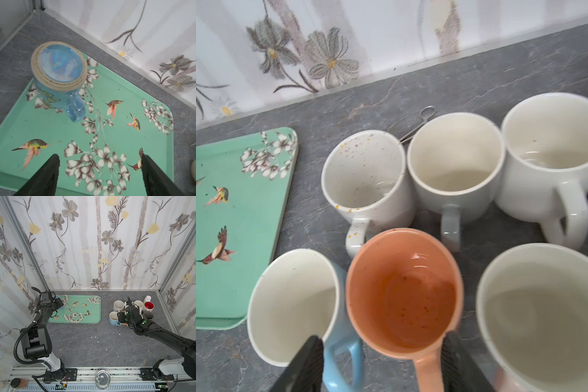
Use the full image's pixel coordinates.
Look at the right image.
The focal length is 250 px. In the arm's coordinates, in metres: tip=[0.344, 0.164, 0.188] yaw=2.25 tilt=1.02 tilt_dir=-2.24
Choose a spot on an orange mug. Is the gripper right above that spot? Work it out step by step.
Orange mug: at (404, 294)
Where the gripper would land: (419, 353)
Offset right in the image ~ -0.028 m
Offset up in the image ~ 0.053 m
Image right, in the arm's axes = (cos(yaw), sin(yaw)) = (cos(2.25), sin(2.25)) = (-0.628, 0.778)
Image up, in the arm's axes = (-sin(yaw), cos(yaw)) = (-0.778, -0.628)
Move = offset right * image right + offset up * image up = -0.028 * (-0.628, 0.778) + 0.053 * (-0.778, -0.628) = (-0.024, -0.055) m
New position = tip + move = (0.344, 0.164) + (-0.024, -0.055) = (0.320, 0.109) m
Length of the move = sqrt((-0.024)**2 + (-0.055)**2) = 0.060 m
Lined up (within 0.02 m)? 0.060 >= 0.02, so no
